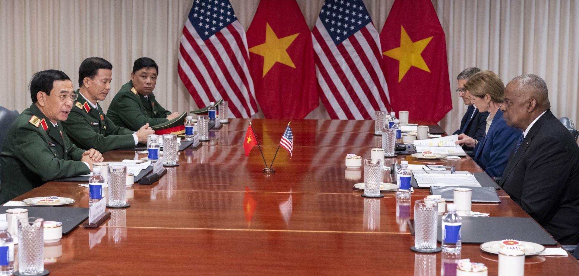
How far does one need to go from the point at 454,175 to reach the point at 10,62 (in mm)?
6309

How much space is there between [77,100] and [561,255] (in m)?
3.52

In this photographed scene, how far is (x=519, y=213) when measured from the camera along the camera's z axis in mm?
2533

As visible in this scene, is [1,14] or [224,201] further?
[1,14]

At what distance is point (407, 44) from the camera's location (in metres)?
7.67

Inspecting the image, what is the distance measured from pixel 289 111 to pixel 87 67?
11.1 feet

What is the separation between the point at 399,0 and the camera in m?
7.63

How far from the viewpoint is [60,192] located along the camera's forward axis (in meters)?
2.86

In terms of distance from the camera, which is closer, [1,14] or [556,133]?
[556,133]

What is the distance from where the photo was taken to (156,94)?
7.93 m

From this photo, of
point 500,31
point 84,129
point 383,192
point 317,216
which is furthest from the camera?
point 500,31

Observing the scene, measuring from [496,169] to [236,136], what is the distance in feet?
6.64

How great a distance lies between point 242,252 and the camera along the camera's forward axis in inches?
78.5

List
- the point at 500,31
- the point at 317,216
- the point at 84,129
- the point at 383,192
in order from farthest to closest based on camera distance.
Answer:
1. the point at 500,31
2. the point at 84,129
3. the point at 383,192
4. the point at 317,216

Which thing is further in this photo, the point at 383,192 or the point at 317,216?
the point at 383,192

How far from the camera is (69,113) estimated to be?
178 inches

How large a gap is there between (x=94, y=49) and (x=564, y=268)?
273 inches

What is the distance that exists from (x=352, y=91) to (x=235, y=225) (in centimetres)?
550

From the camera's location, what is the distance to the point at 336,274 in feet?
5.92

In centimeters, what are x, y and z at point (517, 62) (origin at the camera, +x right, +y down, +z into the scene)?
(264, -88, 754)

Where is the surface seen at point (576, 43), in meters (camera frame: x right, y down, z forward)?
(3.23, -1.07, 7.36)

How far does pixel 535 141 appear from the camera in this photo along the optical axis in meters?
3.11

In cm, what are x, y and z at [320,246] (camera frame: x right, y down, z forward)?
(10, 34, 208)
